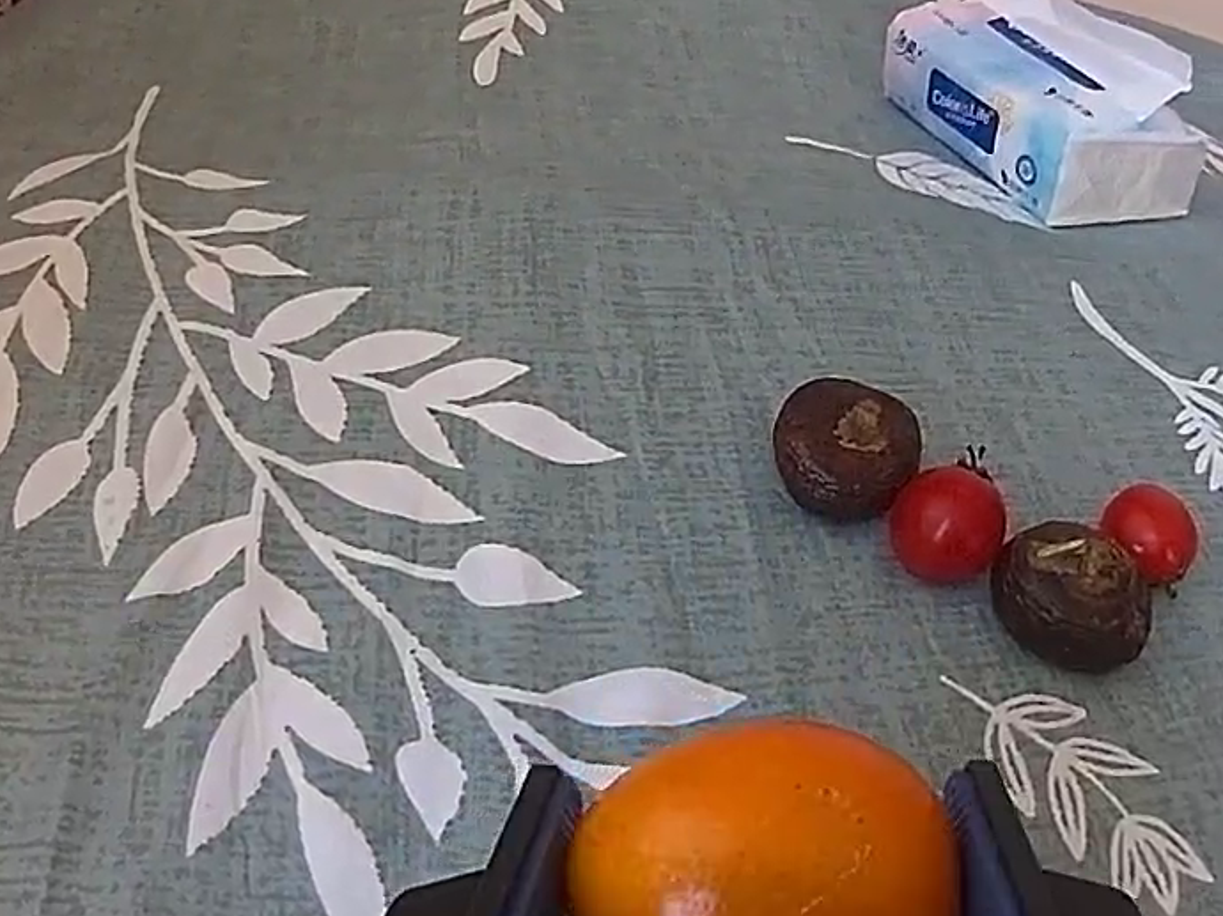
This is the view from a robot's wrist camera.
required jaw opening for the dark brown wrinkled round fruit at <846, 443>: 3.6 cm
the large orange at <768, 876> or the dark brown wrinkled round fruit at <846, 443> in front: the large orange
Euclidean distance the large orange at <768, 876> to the tissue box at <1043, 100>: 37.8 cm
the tissue box distance from viewpoint: 40.0 cm
